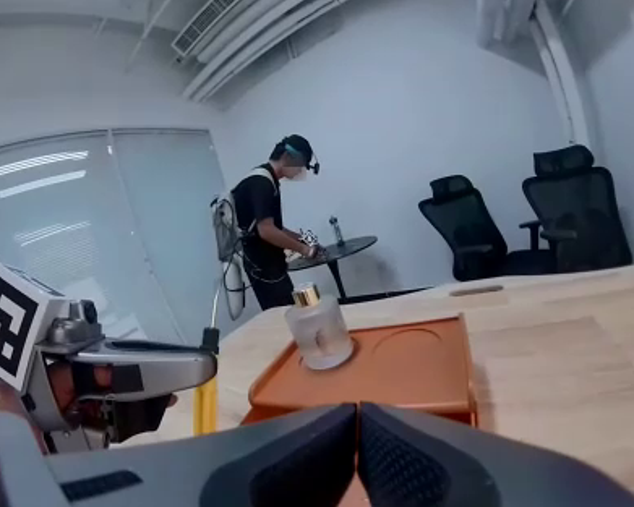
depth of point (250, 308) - 2.53 m.
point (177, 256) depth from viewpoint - 2.09 m.
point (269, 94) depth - 2.34 m.
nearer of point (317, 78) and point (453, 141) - Point (453, 141).
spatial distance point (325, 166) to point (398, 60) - 1.09 m.
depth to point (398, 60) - 1.68 m.
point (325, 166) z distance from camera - 2.23 m.
